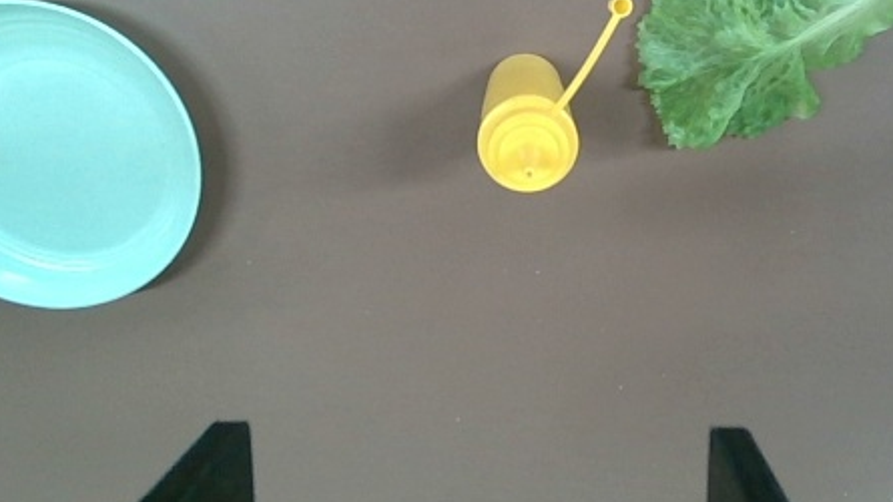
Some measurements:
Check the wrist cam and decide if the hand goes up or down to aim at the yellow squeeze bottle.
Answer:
Up.
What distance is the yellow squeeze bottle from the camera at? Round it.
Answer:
14 inches.
